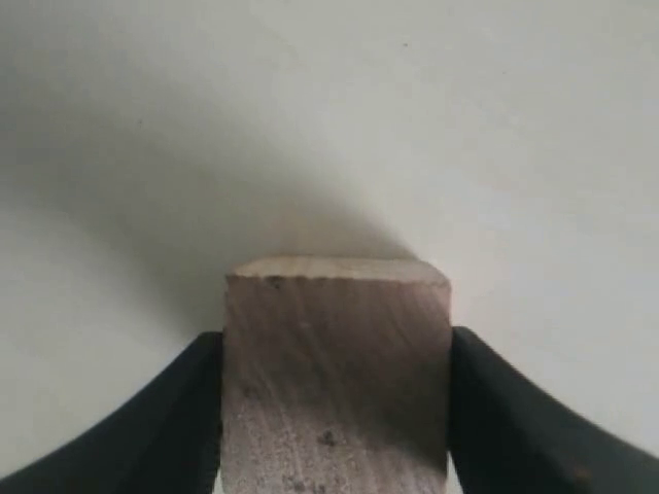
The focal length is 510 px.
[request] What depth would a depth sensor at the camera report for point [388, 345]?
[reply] 0.107 metres
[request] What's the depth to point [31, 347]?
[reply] 0.179 metres
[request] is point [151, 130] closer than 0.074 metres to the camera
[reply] No
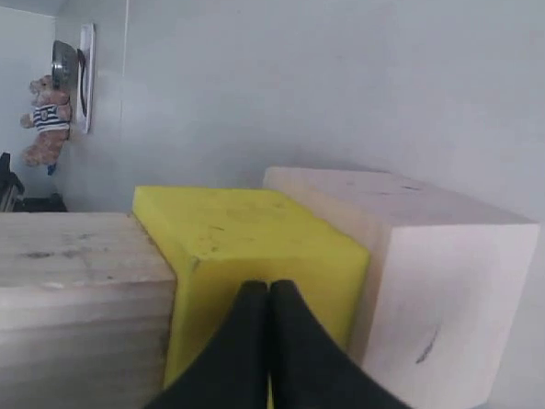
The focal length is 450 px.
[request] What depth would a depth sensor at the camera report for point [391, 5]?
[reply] 0.247 metres
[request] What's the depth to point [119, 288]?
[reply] 0.116 metres
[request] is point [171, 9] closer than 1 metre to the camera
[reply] Yes
